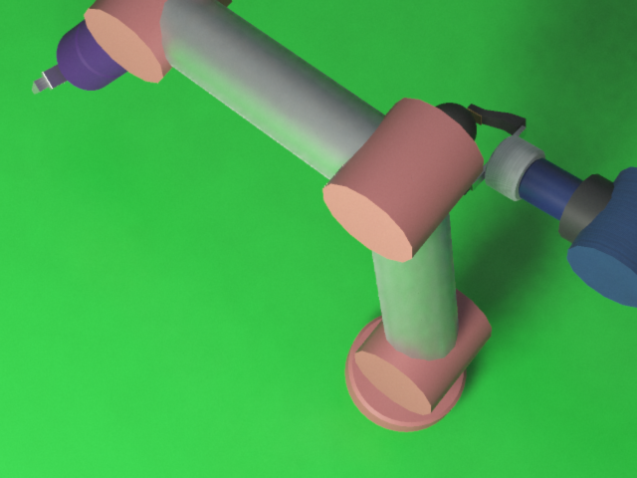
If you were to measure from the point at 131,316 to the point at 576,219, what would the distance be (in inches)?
21.08

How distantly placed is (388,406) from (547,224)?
0.316m

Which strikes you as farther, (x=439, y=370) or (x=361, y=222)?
(x=439, y=370)

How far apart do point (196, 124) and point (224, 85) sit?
420mm

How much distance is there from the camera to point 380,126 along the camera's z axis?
1.782 metres

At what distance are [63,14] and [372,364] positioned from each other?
0.596 metres

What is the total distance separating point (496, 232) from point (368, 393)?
0.883ft

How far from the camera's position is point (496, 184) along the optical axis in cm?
207.1

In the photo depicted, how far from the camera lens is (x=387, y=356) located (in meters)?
2.048

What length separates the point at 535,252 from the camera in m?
2.300

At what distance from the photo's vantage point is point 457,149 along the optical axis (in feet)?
5.785

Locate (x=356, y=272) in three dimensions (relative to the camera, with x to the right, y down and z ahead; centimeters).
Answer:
(4.5, 3.9, 226.2)

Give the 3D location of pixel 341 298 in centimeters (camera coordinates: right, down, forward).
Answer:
(2.7, 6.9, 225.0)

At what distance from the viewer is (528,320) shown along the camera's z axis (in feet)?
7.451

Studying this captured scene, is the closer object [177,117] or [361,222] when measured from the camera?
[361,222]

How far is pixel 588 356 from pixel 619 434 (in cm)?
9.9

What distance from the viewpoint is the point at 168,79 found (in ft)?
7.577

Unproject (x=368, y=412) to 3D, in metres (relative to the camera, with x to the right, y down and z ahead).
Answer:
(0.057, 0.197, 2.185)

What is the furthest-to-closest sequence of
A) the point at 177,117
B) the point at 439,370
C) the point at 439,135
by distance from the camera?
the point at 177,117
the point at 439,370
the point at 439,135

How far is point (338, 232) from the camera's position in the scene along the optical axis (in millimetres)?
2275

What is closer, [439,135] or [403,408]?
[439,135]

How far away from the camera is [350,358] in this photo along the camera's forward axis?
86.34 inches

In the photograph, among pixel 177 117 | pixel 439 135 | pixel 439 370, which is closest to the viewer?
pixel 439 135
